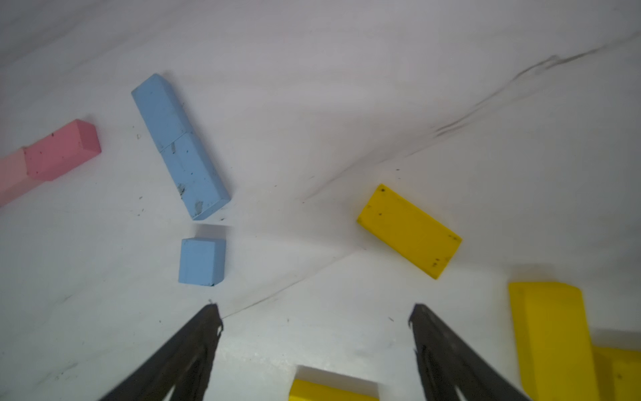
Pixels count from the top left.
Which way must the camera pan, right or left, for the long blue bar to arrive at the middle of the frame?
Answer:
Left
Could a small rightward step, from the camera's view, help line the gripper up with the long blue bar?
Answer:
No
